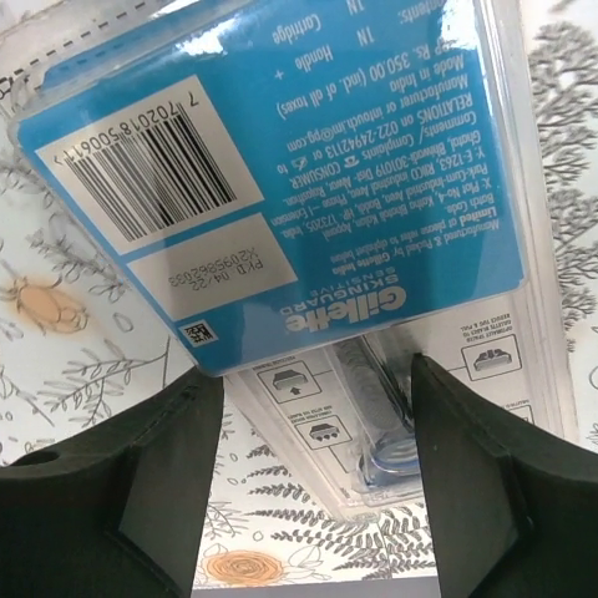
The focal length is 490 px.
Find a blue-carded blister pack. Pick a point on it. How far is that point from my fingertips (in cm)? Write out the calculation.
Where the fingertips would meet: at (318, 367), depth ≈ 14.9 cm
Blue-carded blister pack: at (302, 173), depth ≈ 8.9 cm
Forward = object depth - fingertip depth = 8.9 - 14.9 = -6.0 cm
Right of the fingertips ≈ -0.2 cm
Down from the fingertips ≈ -4.3 cm
Total distance = sqrt(forward^2 + right^2 + down^2) = sqrt((-6.0)^2 + (-0.2)^2 + (-4.3)^2) = 7.4 cm
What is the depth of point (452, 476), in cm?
9.8
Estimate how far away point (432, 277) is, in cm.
10.4
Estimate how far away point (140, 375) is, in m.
0.154
